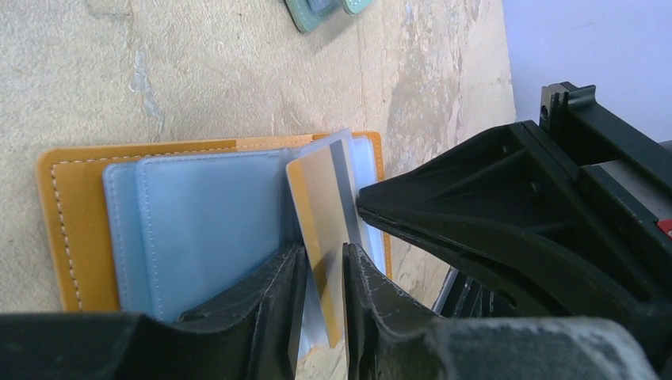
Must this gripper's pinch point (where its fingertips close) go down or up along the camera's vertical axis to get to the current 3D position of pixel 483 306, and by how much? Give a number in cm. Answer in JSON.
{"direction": "down", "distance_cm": 8.9}

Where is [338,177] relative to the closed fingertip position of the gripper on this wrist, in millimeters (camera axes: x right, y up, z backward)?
(7, 31, -12)

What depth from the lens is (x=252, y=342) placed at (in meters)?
0.066

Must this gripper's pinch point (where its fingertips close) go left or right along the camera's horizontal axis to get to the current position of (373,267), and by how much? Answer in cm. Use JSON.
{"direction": "right", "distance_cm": 1.8}

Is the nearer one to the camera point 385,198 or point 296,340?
point 296,340

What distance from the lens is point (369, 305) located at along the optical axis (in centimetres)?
7.8

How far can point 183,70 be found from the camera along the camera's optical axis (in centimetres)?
11.4

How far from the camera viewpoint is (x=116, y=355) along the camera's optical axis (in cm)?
3.1

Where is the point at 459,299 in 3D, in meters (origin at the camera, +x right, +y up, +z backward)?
(0.111, -0.101, -0.319)

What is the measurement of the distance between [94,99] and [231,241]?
0.192ft

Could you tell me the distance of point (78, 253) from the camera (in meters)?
0.089

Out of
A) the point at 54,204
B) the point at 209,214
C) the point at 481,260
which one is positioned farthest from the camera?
the point at 481,260

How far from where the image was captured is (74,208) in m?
0.088

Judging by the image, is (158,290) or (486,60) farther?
(486,60)

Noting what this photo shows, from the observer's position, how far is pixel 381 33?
0.207 meters

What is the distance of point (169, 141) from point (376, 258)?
12.5cm

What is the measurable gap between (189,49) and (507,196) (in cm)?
13.3

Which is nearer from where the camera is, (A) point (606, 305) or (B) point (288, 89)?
(A) point (606, 305)

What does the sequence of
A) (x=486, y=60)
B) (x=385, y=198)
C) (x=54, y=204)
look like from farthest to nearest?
(x=486, y=60) > (x=385, y=198) > (x=54, y=204)

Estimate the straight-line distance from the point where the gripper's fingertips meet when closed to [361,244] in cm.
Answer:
3.6

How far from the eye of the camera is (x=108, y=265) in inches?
3.69

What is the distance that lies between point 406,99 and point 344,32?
71 mm

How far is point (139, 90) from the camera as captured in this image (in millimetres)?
104

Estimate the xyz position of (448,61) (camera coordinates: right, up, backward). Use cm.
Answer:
(9.1, 11.0, -28.8)

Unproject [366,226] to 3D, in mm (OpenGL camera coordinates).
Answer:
(14, -18, -184)

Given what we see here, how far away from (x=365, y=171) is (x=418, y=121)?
8.4 cm

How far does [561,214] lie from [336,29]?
0.436ft
